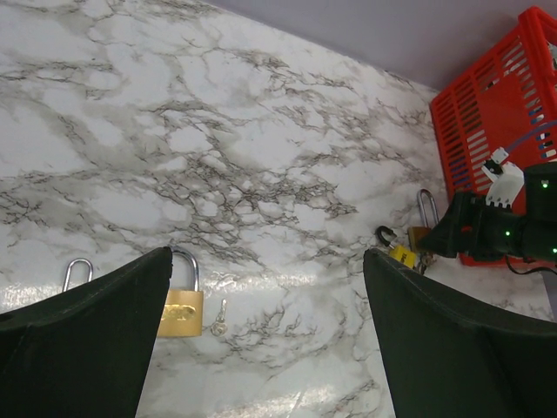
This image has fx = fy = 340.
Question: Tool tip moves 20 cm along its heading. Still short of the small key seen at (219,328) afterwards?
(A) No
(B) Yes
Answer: A

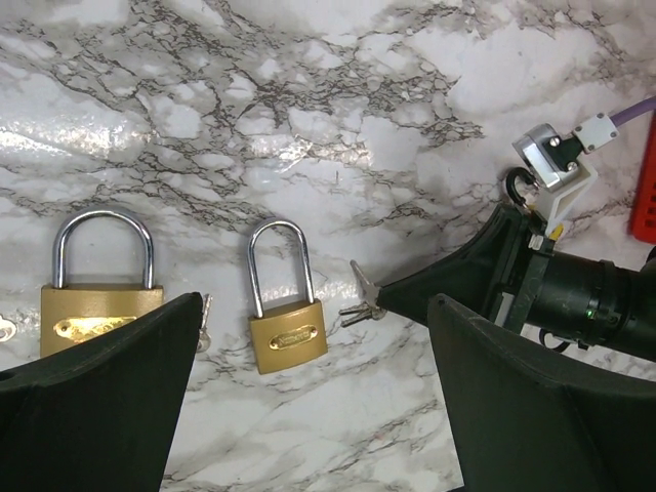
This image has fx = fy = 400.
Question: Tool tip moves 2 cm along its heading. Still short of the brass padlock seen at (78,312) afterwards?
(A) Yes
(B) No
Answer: A

